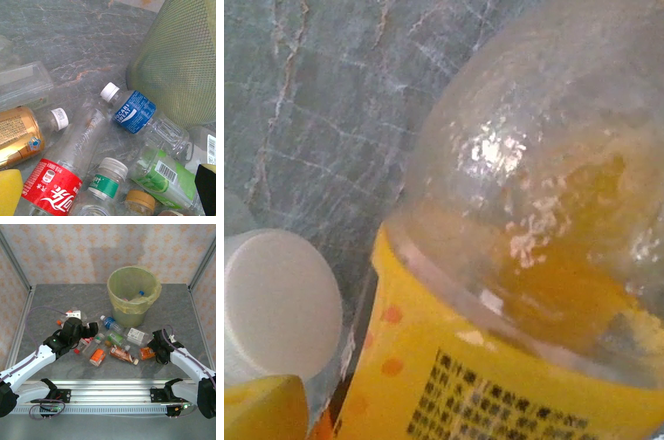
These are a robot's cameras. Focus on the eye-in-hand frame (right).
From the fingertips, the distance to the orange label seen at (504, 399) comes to 0.030 metres.
